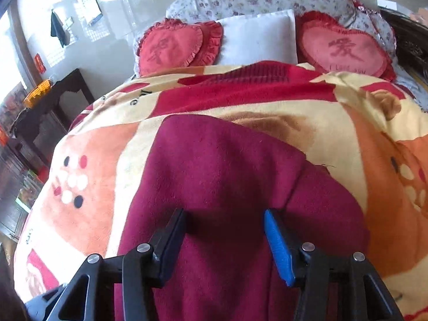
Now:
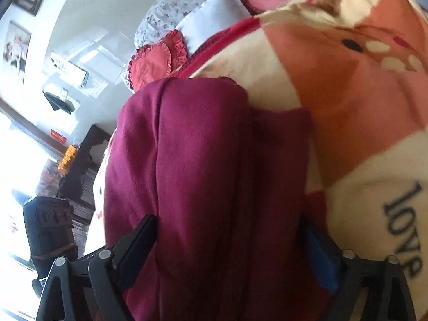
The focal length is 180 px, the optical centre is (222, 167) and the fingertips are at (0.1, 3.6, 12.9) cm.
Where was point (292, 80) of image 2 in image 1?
[368, 198]
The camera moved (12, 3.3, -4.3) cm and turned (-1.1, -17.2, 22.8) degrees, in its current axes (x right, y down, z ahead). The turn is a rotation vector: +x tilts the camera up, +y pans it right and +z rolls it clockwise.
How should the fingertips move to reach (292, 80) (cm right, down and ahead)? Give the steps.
Same point in image 1: (368, 198)
Lens distortion: too large to triangulate
Estimated depth ≈ 12.8 cm
Right of the camera ≈ 5.8 cm
Down from the camera ≈ -7.2 cm
From the fingertips = (right, down, depth) - fingertips = (5.8, -7.2, 12.8) - (0.1, 3.6, 12.9) = (5.7, -10.8, -0.1) cm
Is that point where the fingertips would close? no
